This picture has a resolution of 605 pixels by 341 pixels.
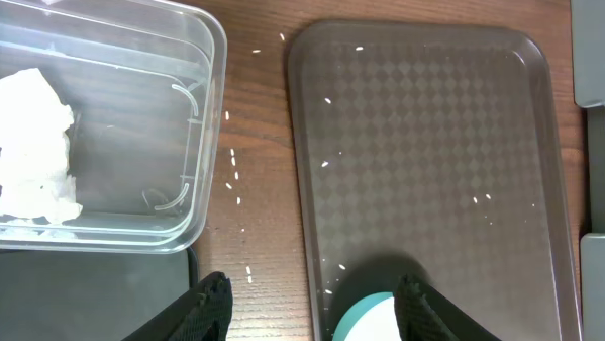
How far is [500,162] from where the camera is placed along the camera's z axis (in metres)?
0.35

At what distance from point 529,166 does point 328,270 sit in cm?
25.8

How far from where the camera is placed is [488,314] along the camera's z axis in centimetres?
33.1

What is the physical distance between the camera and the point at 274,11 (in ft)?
0.98

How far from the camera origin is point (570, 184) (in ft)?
1.22

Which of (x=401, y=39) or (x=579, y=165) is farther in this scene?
(x=579, y=165)

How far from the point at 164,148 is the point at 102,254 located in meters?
0.09

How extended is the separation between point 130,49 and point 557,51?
45.8 cm

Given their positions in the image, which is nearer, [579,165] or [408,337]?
[408,337]

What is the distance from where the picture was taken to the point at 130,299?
0.25 m

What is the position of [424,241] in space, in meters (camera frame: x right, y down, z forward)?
(0.120, 0.070, 0.318)

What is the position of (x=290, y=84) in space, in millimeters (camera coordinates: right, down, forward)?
(-11, -76, 294)

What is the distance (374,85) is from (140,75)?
8.09 inches

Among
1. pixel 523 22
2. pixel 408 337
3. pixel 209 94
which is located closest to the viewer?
pixel 408 337

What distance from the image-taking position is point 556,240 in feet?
1.17

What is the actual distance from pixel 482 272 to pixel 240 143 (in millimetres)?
276

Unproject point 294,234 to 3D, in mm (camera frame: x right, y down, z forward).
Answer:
(-7, 56, 289)

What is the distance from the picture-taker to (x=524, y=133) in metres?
0.36

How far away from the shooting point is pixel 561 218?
0.36 metres

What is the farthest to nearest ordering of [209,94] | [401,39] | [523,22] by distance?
[523,22] > [401,39] > [209,94]

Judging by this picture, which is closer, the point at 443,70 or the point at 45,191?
the point at 45,191

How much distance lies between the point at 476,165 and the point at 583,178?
0.15m

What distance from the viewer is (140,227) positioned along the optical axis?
24.1 centimetres
